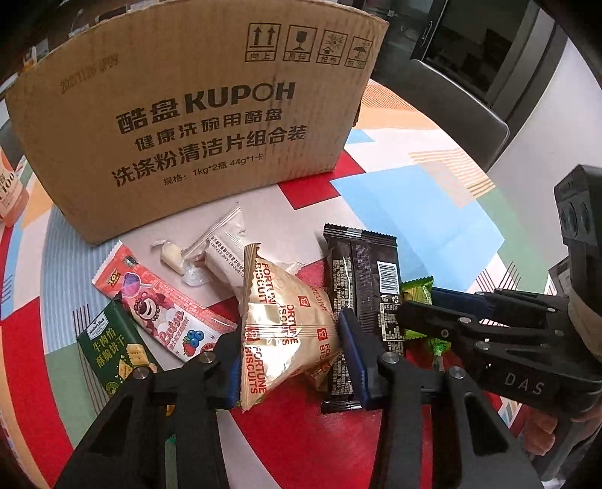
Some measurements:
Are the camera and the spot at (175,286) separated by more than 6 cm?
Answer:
yep
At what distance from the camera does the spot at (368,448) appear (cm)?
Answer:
10.6 cm
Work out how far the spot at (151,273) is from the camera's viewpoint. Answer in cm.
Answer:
13.2 cm
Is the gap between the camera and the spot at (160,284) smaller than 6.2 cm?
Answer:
nope
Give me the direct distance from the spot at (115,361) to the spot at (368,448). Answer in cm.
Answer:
16.5 cm
